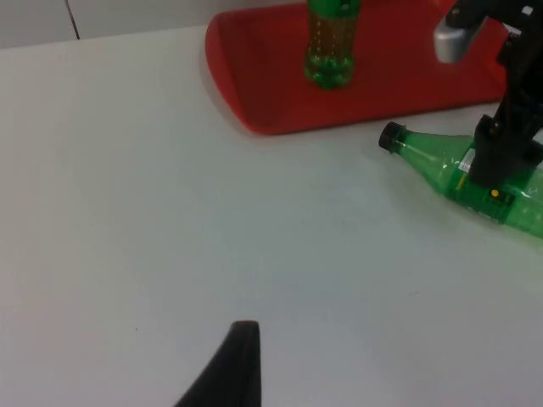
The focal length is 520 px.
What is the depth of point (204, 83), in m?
0.65
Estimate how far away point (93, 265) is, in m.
0.47
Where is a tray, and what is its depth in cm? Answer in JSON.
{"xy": [271, 111], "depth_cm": 60.8}
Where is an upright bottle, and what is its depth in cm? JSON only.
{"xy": [330, 43], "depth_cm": 59.6}
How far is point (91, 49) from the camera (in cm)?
69.2
